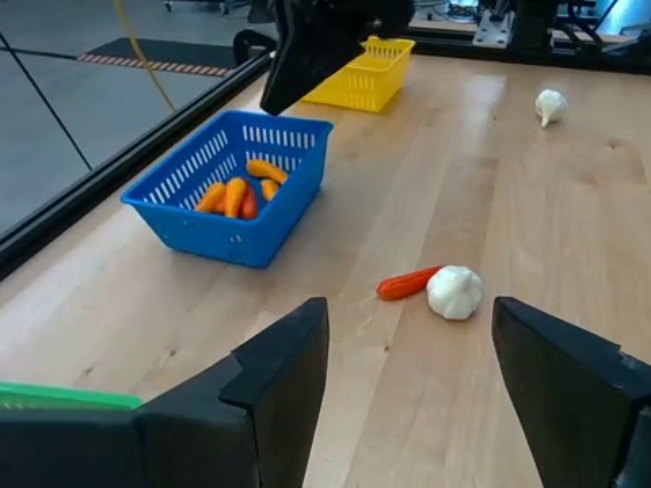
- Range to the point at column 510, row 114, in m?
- 0.51m.
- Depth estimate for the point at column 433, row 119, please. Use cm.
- 51cm.
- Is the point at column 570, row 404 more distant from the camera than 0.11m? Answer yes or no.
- No.
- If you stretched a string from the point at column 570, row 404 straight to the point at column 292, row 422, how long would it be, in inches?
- 2in.
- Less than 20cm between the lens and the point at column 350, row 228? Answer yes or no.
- No.
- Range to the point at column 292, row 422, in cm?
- 8cm.
